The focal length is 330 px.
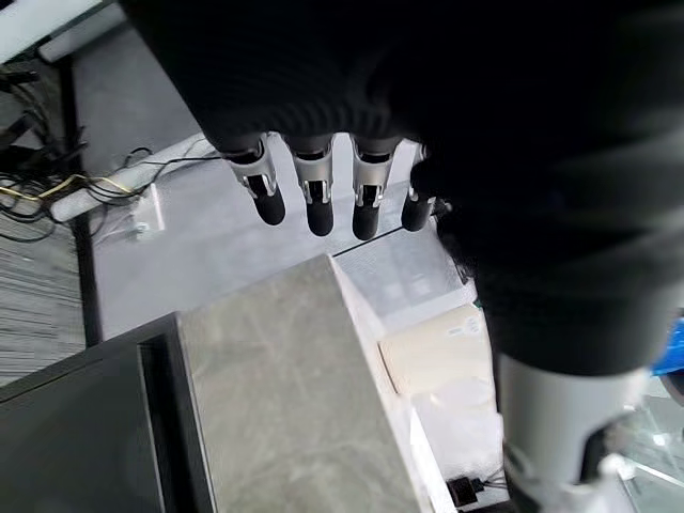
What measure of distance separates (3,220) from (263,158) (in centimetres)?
100.6

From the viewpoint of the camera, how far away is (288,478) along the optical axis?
0.938 feet

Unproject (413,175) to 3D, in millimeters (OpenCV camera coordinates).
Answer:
(13, -21, 71)

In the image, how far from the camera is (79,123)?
99.4 cm

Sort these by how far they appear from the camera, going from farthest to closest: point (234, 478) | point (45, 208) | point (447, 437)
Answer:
point (45, 208), point (447, 437), point (234, 478)

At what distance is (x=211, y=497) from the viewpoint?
0.291 m

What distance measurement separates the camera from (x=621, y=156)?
44 millimetres

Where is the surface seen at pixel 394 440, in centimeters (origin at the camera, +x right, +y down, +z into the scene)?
(3.7, 13.8, 28.0)

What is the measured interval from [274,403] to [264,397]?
0.011 m

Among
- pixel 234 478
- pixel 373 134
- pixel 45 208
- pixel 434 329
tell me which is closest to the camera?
pixel 373 134

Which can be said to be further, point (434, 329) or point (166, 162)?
point (166, 162)

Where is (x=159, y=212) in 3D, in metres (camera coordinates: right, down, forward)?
(-0.511, -0.172, 0.901)

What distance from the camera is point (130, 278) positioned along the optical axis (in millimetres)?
868

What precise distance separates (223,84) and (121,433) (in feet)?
1.208

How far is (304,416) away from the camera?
29.6 centimetres

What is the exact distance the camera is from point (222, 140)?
8.7cm

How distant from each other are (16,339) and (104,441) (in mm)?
620

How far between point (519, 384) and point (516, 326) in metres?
0.014

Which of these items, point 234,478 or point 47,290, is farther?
point 47,290

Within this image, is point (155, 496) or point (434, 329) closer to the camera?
point (155, 496)

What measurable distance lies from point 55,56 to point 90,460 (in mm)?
1322

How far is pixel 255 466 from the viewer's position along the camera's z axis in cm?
29.2

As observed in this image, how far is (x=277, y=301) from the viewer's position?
32.5 cm
